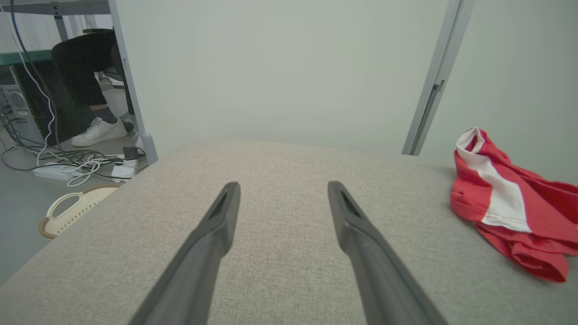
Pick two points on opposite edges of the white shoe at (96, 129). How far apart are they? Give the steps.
Physical size ~ 13.9 cm
Endpoints: (94, 120), (100, 142)
Apparent size = sqrt((100 - 94)**2 + (142 - 120)**2) = 23 px
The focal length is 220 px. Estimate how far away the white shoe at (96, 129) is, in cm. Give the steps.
Depth = focal length * physical size / apparent size = 220 * 13.9 / 23 = 133.0 cm
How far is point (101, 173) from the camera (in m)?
1.065
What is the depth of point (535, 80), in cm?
62.6
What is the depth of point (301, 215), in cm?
29.1
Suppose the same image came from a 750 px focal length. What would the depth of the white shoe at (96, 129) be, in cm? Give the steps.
Depth = focal length * physical size / apparent size = 750 * 13.9 / 23 = 453.3 cm
